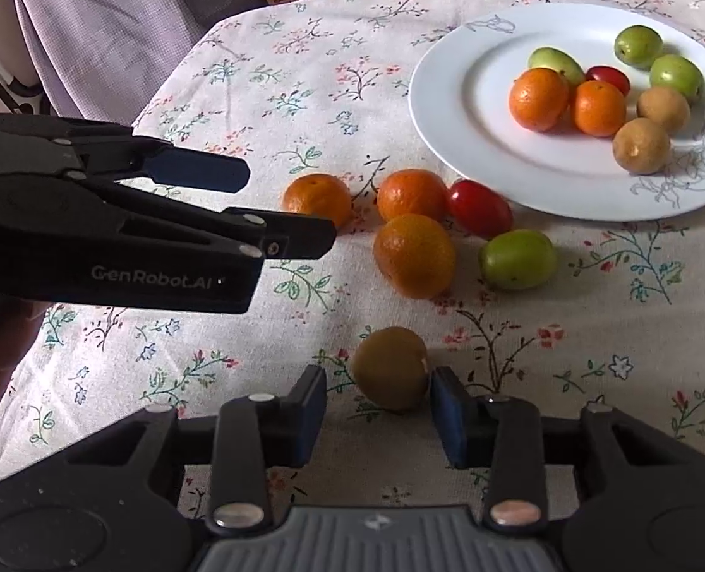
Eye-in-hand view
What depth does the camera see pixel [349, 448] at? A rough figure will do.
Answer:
17 cm
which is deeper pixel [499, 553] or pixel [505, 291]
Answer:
pixel [505, 291]
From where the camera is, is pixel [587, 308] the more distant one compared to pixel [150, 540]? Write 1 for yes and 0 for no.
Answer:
1
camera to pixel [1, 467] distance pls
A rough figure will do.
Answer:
20 cm
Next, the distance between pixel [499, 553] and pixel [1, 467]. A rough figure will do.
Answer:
28 cm
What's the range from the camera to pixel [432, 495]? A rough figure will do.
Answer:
15 cm
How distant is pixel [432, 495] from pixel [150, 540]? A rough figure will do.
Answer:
12 cm
